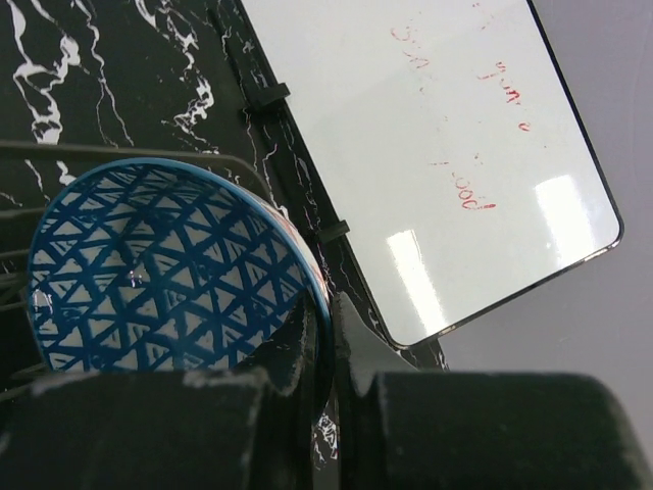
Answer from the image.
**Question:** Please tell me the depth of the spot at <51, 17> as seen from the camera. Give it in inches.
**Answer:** 10.2 inches

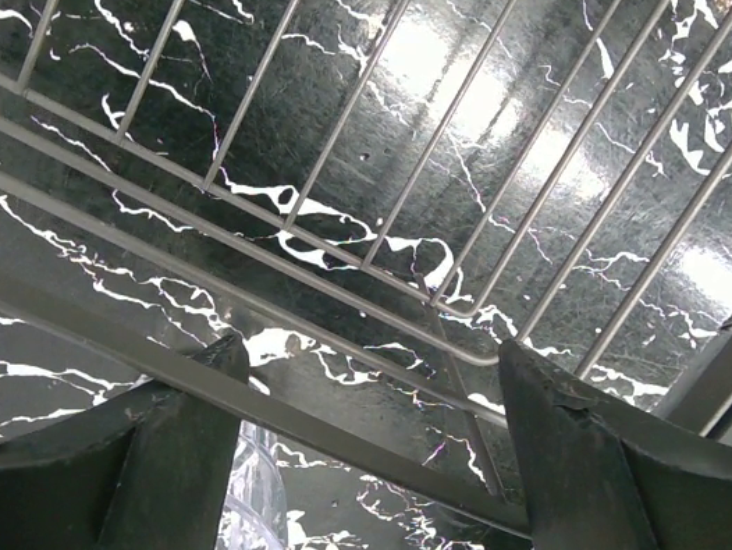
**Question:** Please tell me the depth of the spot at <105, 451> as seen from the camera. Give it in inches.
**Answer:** 2.9 inches

